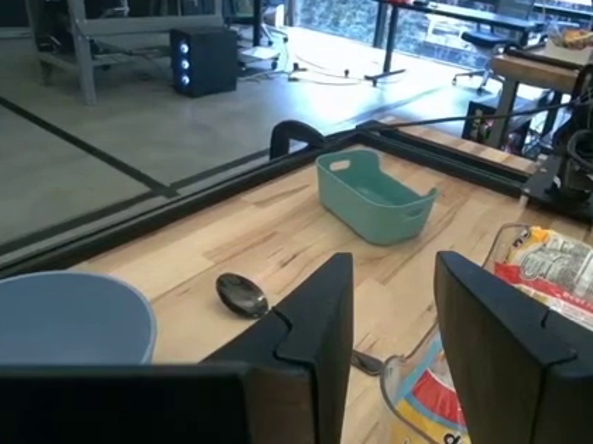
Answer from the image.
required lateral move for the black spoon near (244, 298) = left
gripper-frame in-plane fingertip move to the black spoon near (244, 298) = left 113 mm; down 172 mm
